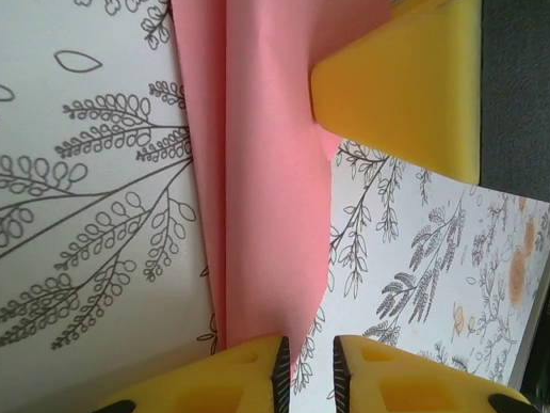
In this picture, how far from the camera is the pink paper located at x=282, y=5, in mm?
Around 88 mm
Give me the in-plane correction for aiming the gripper at the pink paper located at x=282, y=5. Measure in mm.
6 mm left, 71 mm up
